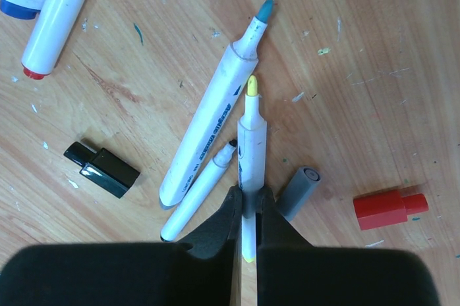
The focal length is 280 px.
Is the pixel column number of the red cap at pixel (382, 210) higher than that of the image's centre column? yes
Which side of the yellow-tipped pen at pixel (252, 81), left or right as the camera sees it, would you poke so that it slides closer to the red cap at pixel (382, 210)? left
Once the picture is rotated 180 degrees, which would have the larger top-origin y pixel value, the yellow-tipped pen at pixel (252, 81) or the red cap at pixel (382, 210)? the yellow-tipped pen
